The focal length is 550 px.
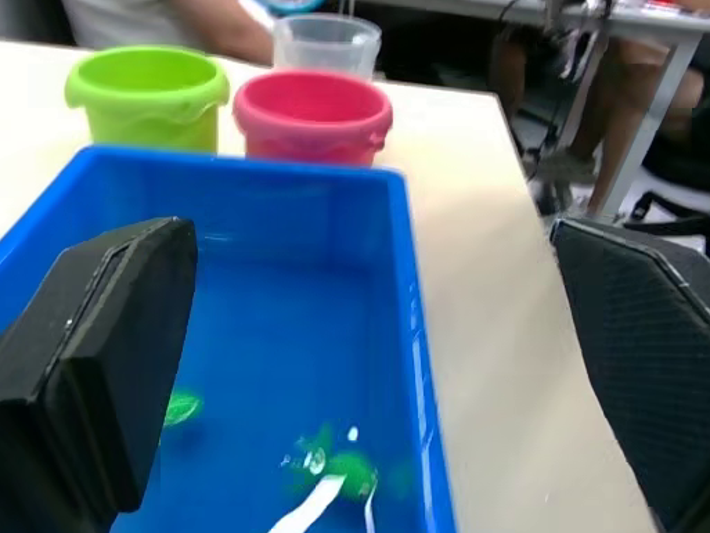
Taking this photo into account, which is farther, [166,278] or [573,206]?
[573,206]

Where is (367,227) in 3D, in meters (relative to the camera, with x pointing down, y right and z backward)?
(-0.022, 0.006, -0.311)

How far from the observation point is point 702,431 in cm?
6.4

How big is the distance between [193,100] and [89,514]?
334 mm

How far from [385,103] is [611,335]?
0.309 meters

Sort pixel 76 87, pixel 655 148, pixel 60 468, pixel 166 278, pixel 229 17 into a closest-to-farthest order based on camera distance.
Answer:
pixel 60 468, pixel 166 278, pixel 76 87, pixel 229 17, pixel 655 148

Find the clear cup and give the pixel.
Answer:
(327, 43)

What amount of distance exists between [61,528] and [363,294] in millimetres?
252

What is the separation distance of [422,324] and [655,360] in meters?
0.132

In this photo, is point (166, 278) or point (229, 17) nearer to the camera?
point (166, 278)

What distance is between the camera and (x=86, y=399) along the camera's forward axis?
0.058m

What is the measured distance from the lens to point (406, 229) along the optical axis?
259 mm

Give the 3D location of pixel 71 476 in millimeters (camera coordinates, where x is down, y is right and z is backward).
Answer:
(24, -32, -59)

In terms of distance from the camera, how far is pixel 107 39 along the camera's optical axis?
33.25 inches

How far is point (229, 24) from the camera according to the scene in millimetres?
829

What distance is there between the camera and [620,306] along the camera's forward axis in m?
0.079

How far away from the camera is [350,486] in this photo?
0.201m

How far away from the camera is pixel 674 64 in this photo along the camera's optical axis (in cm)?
109.0
